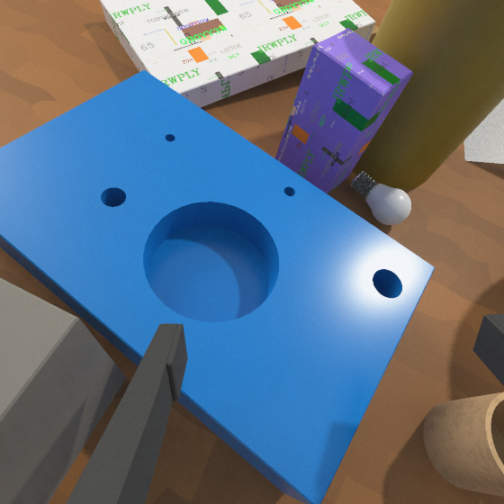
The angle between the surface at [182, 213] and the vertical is 0 deg.
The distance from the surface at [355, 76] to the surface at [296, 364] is 11.8 centimeters.
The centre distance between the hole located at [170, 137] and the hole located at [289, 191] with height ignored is 5.8 centimeters.
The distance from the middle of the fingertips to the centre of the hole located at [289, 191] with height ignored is 7.1 centimeters.
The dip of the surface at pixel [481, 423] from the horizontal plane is 89 deg.
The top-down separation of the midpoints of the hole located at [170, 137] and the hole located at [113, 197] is 3.9 centimeters.
